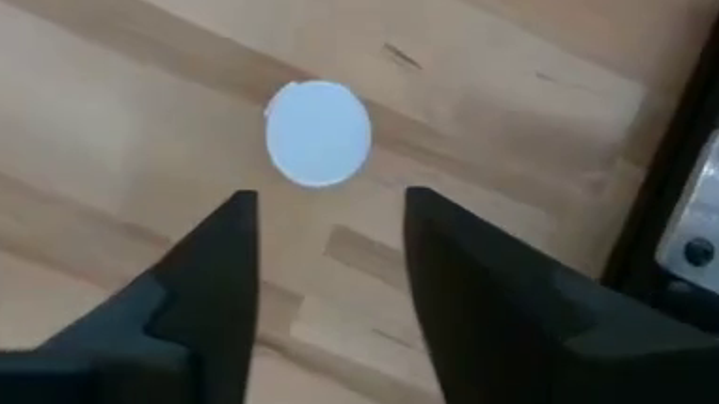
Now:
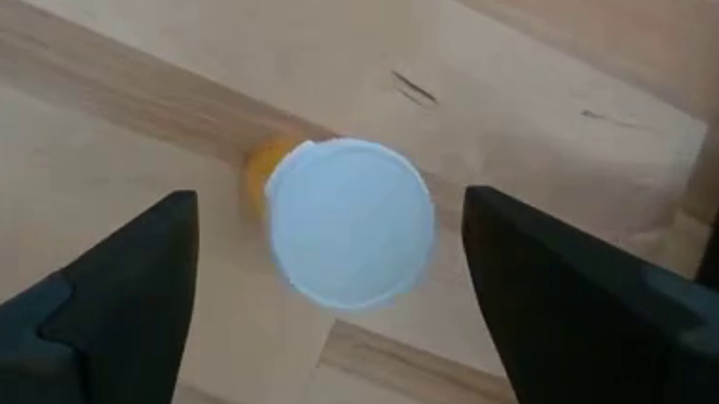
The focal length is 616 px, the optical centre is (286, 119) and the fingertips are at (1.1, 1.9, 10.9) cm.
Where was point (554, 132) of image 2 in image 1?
[515, 91]
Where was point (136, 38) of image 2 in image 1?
[195, 16]
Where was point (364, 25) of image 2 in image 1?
[365, 9]
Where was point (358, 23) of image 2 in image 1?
[360, 8]
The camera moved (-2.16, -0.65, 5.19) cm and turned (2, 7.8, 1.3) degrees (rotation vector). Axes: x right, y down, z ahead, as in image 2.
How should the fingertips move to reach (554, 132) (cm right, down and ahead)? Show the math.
In image 1: (515, 91)
Lens distortion: small
With the camera's turn undone = (515, 91) rotated by (-2, -7.8, -1.3) degrees = (423, 109)
Disparity in x = 423 - 554 = -131 px
Pixels from centre = 423 - 286 = 137 px
Depth = (focal length * move right - pixels from centre * move ahead) / disparity = (616 * (-2.16) - 137 * 5.19) / (-131) = (-1330.56 - 711.03) / (-131) = -2041.59 / (-131) = 15.6 cm
Right of the camera = (x - centre x) * depth / focal length = (554 - 286) * 15.6 / 616 = 6.8 cm
Down from the camera = (y - centre y) * depth / focal length = (132 - 119) * 15.6 / 616 = 0.3 cm
From the fingertips = (right, down, depth) - fingertips = (6.8, 0.3, 15.6) - (1.1, 1.9, 10.9) = (5.7, -1.6, 4.7) cm
If I closed now, would that point be between the fingertips? no
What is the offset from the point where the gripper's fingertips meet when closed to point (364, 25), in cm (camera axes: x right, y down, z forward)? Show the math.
In image 1: (365, 9)
Lens distortion: small
With the camera's turn undone = (365, 9) rotated by (-2, -7.8, -1.3) degrees = (278, 31)
Disparity in x = 278 - 364 = -86 px
Pixels from centre = 278 - 286 = -8 px
Depth = (focal length * move right - pixels from centre * move ahead) / disparity = (616 * (-2.16) - (-8) * 5.19) / (-86) = (-1330.56 - (-41.52)) / (-86) = -1289.04 / (-86) = 15.0 cm
Right of the camera = (x - centre x) * depth / focal length = (364 - 286) * 15.0 / 616 = 1.9 cm
Down from the camera = (y - centre y) * depth / focal length = (25 - 119) * 15.0 / 616 = -2.3 cm
From the fingertips = (right, down, depth) - fingertips = (1.9, -2.3, 15.0) - (1.1, 1.9, 10.9) = (0.8, -4.2, 4.1) cm
If I closed now, would that point be between the fingertips? no
